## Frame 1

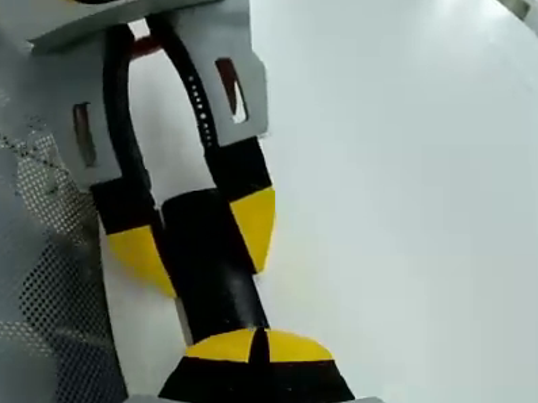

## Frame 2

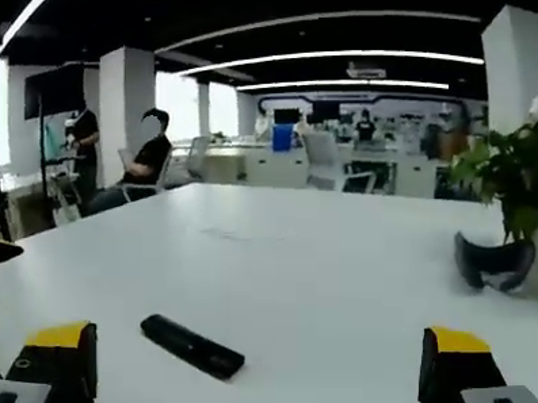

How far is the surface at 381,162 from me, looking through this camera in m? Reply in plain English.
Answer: Approximately 2.713 metres.
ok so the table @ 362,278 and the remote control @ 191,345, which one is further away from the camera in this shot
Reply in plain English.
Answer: The table is the farther one.
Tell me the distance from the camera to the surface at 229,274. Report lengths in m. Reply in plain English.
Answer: Depth: 0.502 metres.
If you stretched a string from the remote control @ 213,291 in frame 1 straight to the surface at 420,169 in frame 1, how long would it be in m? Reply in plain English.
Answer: Straight line: 0.168 metres.
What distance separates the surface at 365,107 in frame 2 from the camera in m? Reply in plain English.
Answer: 4.703 metres from the camera.
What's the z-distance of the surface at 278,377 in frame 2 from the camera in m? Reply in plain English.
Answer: 0.270 metres from the camera.
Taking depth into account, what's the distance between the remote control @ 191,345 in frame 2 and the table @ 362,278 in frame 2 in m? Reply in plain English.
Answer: Estimated: 0.313 metres.
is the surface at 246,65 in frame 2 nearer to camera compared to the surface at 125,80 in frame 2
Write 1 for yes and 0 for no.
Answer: 0
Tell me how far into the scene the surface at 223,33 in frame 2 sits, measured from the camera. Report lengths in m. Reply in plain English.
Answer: 3.290 metres.
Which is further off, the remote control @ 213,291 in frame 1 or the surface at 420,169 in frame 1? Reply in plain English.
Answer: Looks like the surface at 420,169 in frame 1.
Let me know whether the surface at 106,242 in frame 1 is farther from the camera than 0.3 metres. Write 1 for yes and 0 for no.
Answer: 0
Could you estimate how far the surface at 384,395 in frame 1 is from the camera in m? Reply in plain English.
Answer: Roughly 0.124 metres.
